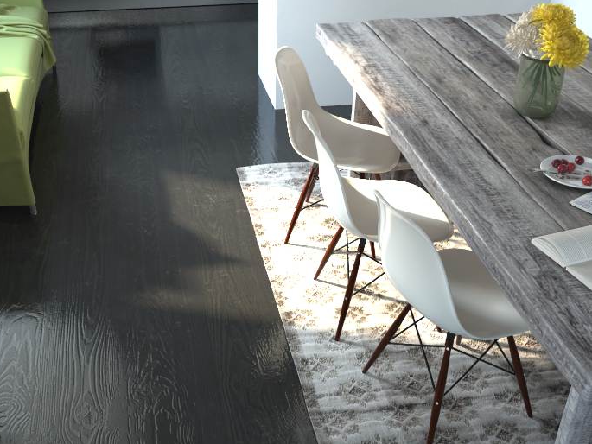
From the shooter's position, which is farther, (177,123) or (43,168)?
(177,123)

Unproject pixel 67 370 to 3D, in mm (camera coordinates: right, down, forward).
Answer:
(-794, 516, 2629)

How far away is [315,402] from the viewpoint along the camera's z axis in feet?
8.32

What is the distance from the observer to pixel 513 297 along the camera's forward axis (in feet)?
5.97

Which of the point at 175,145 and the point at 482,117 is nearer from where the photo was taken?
the point at 482,117

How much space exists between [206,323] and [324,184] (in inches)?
28.0

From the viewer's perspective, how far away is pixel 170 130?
14.3 ft

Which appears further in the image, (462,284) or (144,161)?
(144,161)

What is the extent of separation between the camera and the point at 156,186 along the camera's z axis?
378cm

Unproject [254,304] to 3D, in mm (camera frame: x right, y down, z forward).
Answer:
(-163, 322, 2986)

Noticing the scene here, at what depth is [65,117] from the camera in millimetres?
4483

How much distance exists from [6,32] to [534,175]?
334 centimetres

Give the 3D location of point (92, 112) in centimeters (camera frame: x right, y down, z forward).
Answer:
(-123, -66, 455)

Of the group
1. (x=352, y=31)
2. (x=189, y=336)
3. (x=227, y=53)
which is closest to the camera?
(x=189, y=336)

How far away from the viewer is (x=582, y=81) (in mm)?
2940

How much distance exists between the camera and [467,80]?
2924 mm

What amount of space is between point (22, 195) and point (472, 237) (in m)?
2.25

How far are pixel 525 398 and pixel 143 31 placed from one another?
4438 mm

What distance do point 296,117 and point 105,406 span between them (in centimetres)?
146

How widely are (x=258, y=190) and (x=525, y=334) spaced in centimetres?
147

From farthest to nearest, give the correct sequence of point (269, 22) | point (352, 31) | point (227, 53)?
point (227, 53) → point (269, 22) → point (352, 31)

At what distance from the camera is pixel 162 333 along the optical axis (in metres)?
2.82

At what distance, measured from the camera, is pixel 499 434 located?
244 cm
